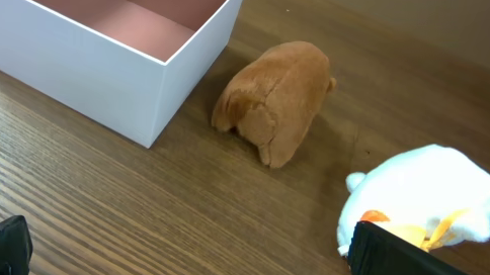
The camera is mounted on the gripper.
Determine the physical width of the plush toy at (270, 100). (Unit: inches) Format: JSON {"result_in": 2.9}
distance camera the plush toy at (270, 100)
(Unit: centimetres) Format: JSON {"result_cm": 25.3}
